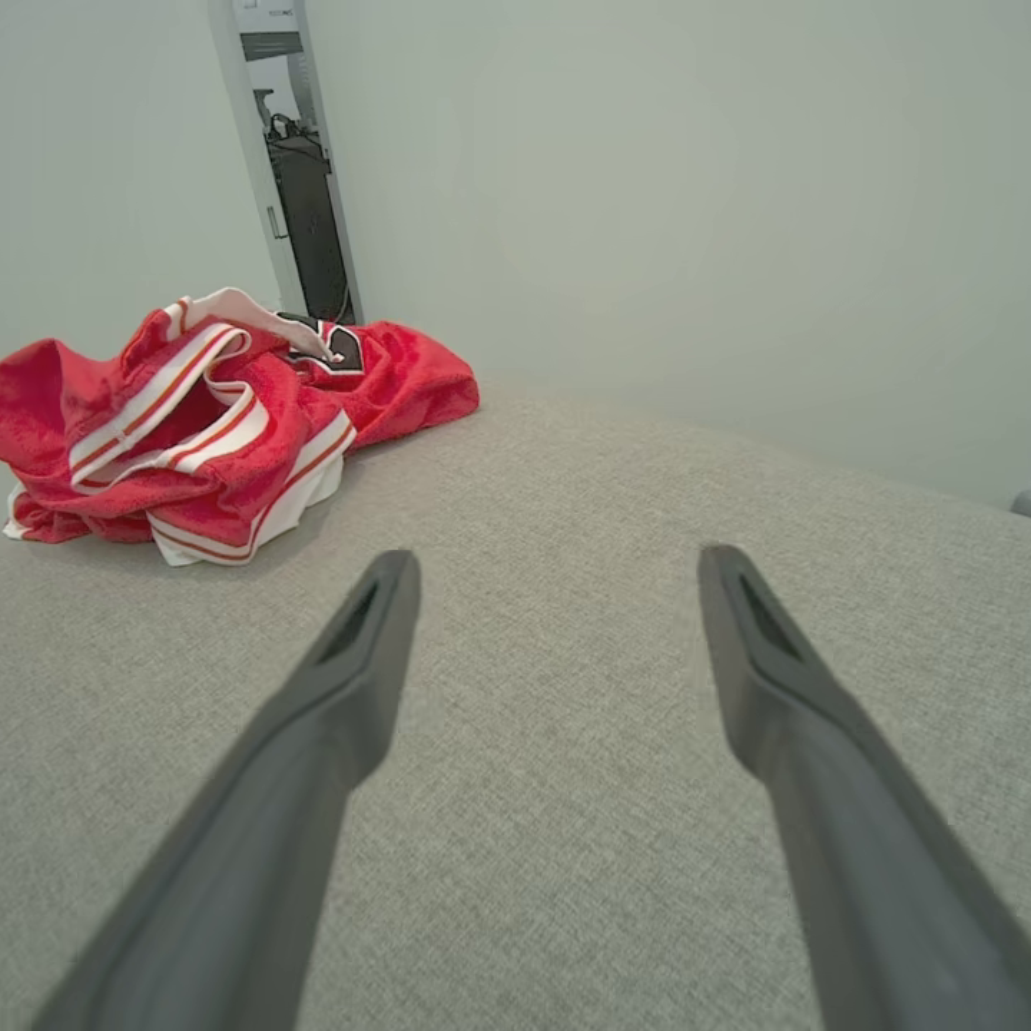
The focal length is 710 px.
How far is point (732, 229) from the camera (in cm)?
68.7
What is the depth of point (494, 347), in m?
0.98
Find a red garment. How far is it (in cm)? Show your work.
Location: (239, 381)
Edges: (16, 488), (456, 358)
Apparent span = sqrt((456 - 16)**2 + (488 - 358)**2) = 459 px
Actual span ~ 26.4 cm
Depth = focal length * actual span / apparent span = 710 * 26.4 / 459 = 40.8 cm
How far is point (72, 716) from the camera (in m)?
0.28
